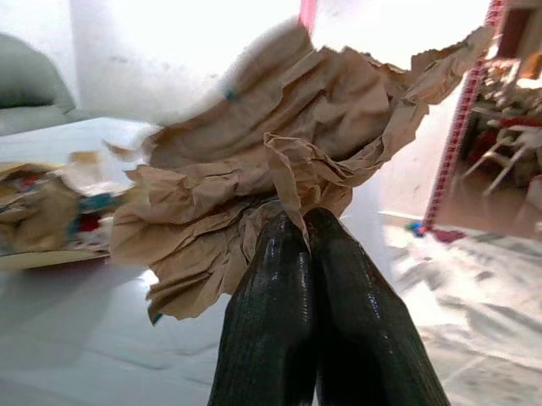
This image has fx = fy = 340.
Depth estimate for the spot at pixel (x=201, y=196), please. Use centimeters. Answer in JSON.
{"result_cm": 12.5}
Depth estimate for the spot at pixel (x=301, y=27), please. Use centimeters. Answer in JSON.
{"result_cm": 15.0}
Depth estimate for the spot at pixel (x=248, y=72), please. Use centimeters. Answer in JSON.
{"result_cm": 15.6}
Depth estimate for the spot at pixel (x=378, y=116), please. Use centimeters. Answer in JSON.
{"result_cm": 12.1}
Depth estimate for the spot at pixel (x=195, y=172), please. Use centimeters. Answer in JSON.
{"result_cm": 13.9}
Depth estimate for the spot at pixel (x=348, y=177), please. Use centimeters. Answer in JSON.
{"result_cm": 11.5}
